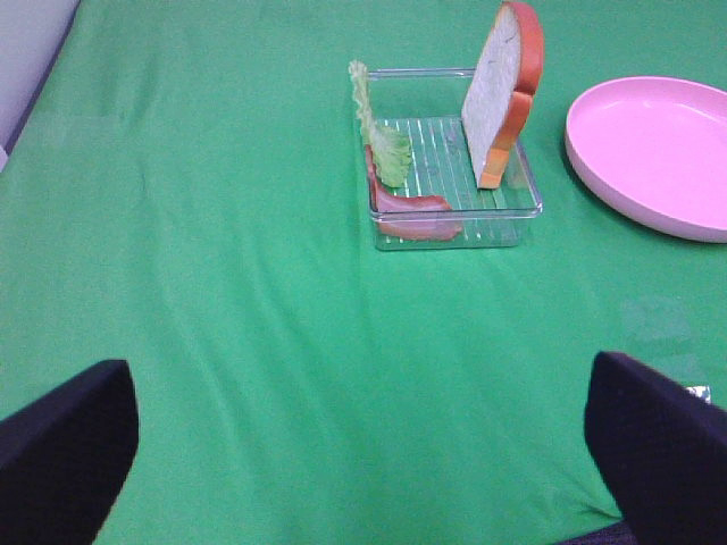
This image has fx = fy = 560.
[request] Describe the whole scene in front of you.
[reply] A clear tray with a slatted bottom sits on a green cloth, holding what look like a slice of bread, a lettuce leaf and strips of bacon. A round pink plate is to its right, partly cut off by the edge of the view. The dark tips of my gripper show in the two lower corners.
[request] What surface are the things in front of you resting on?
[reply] They are resting on a green cloth.
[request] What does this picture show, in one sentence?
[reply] It shows a clear tray of sandwich ingredients and a pink plate on a green cloth, seen from above my gripper.
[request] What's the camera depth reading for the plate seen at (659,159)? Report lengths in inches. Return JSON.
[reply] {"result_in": 20.9}
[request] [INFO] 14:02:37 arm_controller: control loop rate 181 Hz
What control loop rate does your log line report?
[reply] The control loop rate is 181 Hz.
